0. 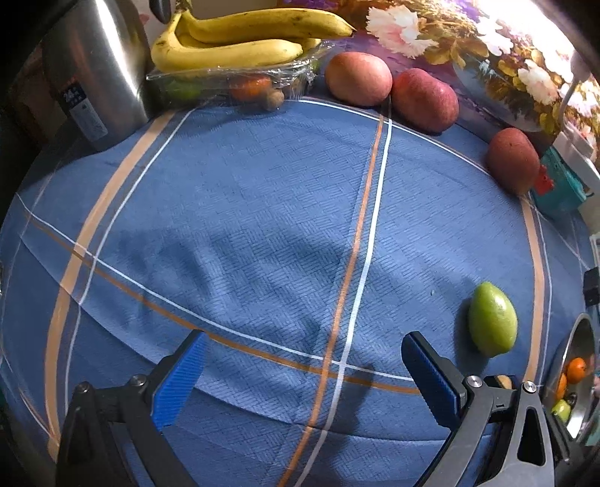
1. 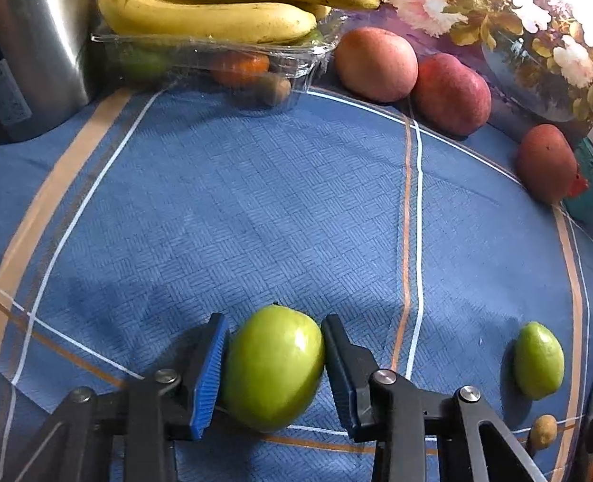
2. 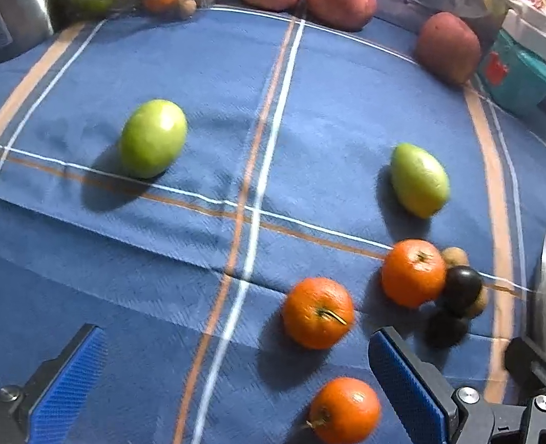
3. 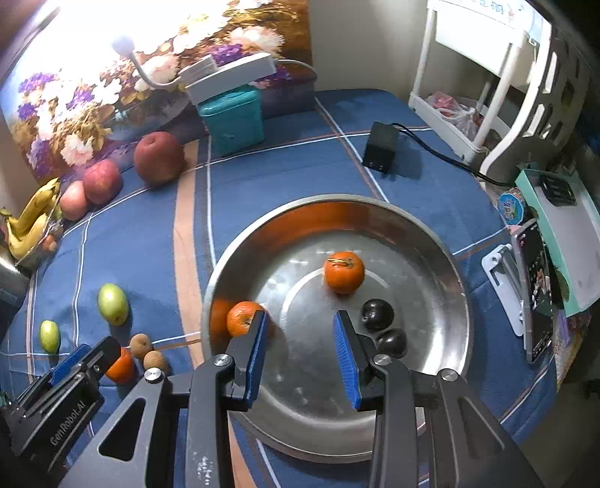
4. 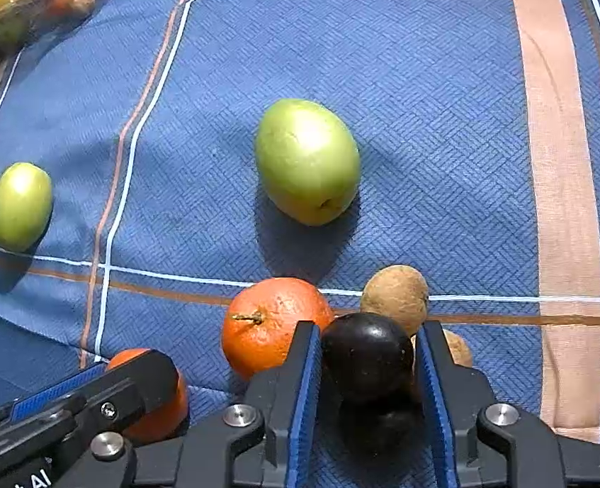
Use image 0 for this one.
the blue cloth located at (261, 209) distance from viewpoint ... 0.151m
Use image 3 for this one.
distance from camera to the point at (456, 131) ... 0.318m
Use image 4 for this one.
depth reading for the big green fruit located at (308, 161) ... 0.146m
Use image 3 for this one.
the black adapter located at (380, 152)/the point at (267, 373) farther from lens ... the black adapter located at (380, 152)
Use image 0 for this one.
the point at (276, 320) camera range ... 0.129m
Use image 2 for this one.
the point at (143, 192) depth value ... 0.181m
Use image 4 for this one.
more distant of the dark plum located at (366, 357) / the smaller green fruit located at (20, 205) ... the smaller green fruit
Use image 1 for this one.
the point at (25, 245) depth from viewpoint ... 0.117m
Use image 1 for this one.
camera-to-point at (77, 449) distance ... 0.039m
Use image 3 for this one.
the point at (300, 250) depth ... 0.225m
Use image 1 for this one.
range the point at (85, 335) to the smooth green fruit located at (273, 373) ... 0.096m
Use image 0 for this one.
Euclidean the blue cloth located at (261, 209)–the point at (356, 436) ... 0.160m
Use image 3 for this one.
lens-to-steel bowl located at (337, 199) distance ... 0.213m
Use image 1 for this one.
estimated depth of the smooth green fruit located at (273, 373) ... 0.091m
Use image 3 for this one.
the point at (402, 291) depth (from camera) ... 0.206m
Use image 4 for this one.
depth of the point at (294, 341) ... 0.114m
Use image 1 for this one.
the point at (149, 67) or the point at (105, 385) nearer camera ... the point at (105, 385)
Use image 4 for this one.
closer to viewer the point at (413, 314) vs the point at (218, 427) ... the point at (218, 427)
